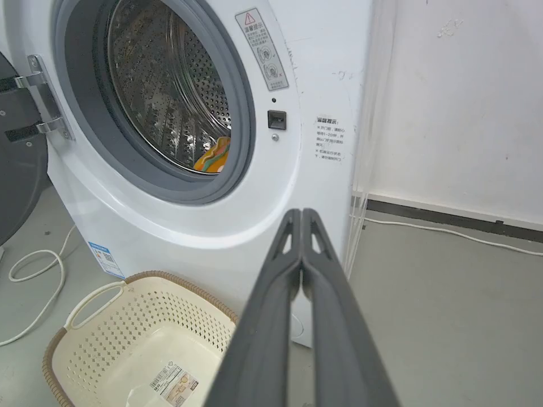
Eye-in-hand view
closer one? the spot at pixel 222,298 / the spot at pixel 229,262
the spot at pixel 229,262
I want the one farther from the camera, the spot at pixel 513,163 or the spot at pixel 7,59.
the spot at pixel 513,163
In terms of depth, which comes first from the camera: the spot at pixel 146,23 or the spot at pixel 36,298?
the spot at pixel 146,23
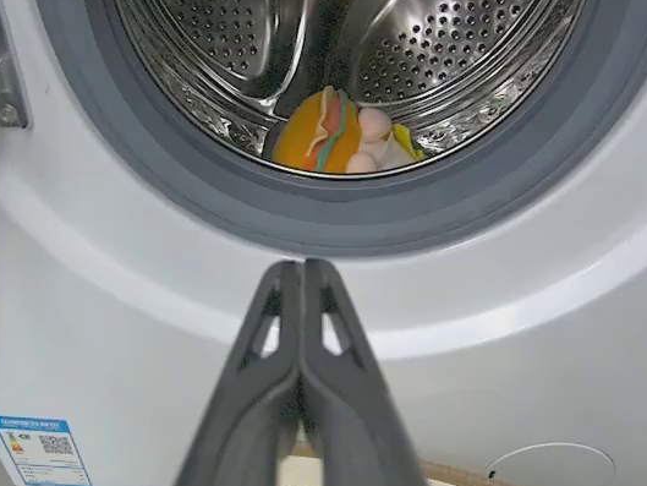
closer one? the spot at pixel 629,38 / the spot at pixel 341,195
the spot at pixel 629,38
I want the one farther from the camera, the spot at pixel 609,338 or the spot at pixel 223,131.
the spot at pixel 223,131
